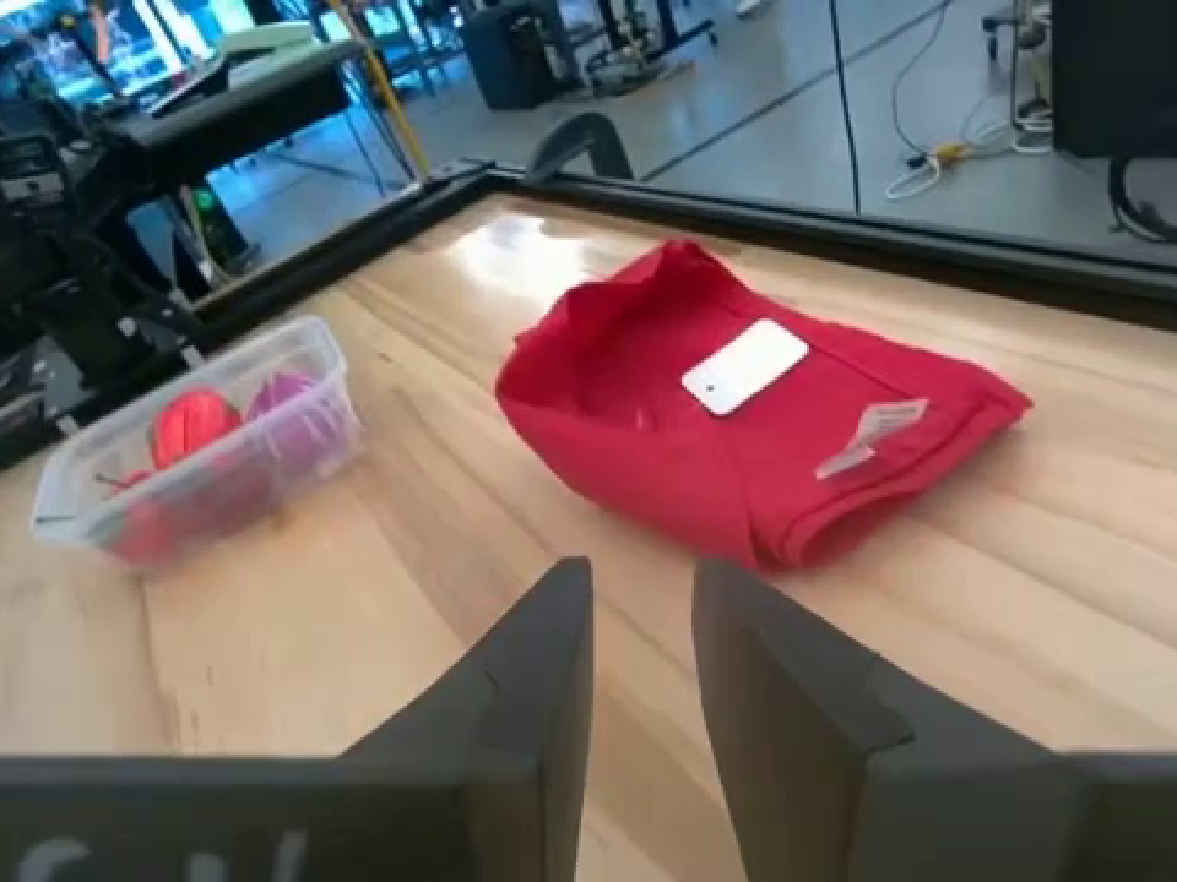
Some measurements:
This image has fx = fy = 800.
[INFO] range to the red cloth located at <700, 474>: 290 millimetres.
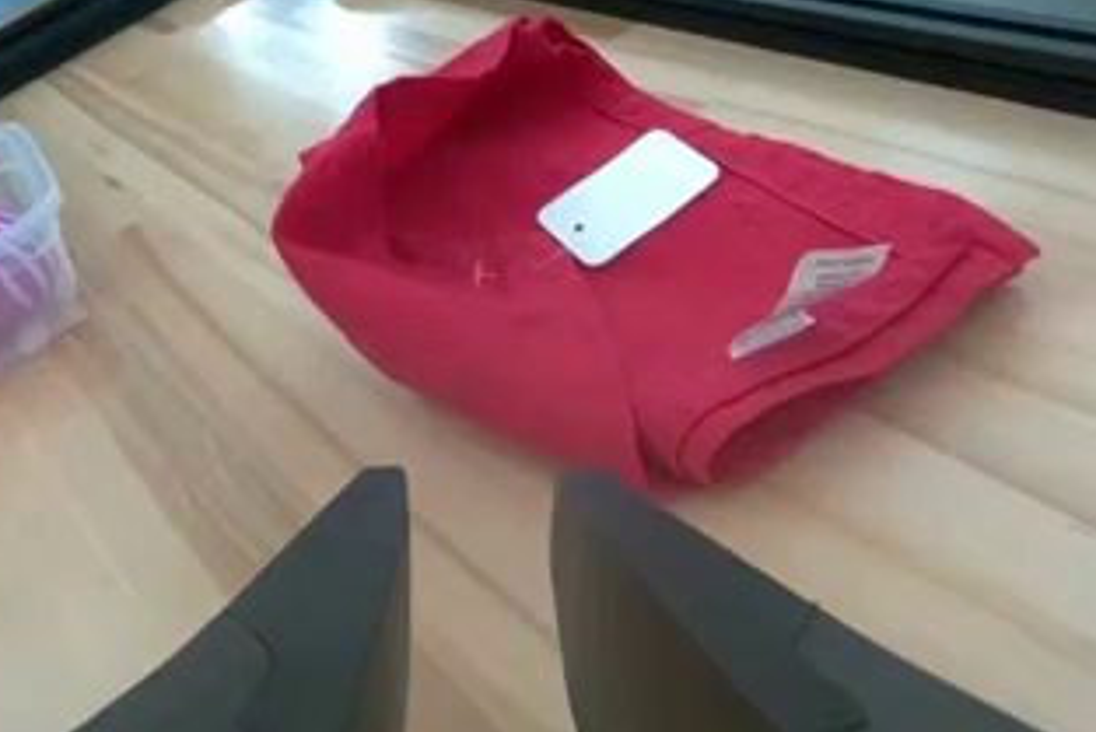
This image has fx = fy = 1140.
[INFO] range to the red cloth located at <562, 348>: 291 millimetres.
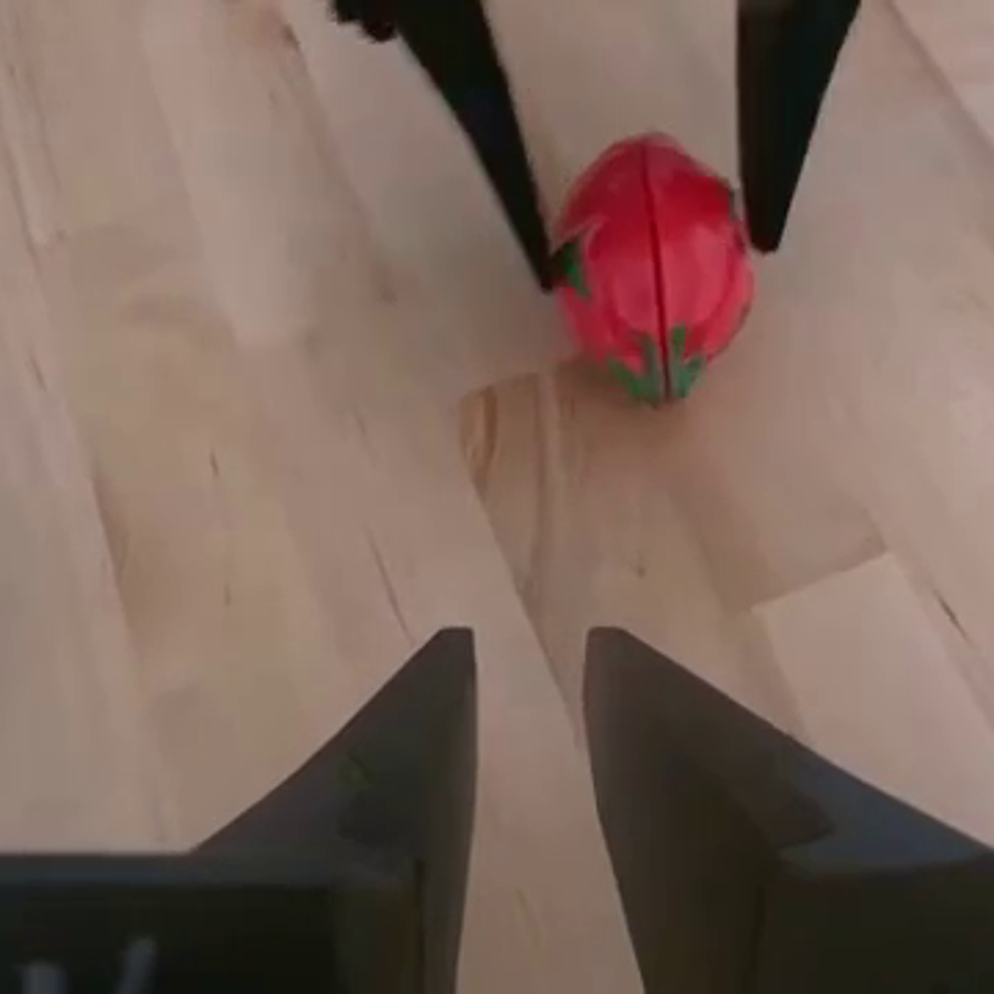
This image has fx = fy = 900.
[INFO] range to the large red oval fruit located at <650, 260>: 201 millimetres.
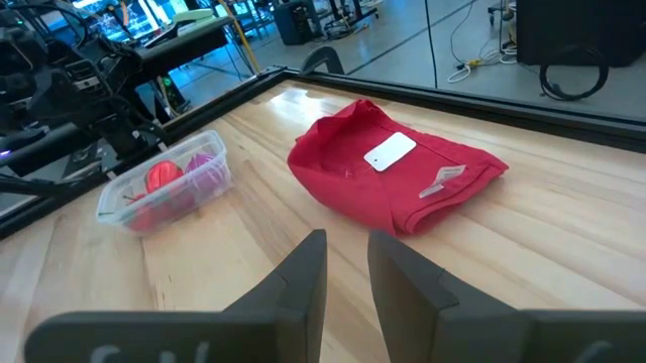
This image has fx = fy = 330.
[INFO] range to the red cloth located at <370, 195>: 291 millimetres.
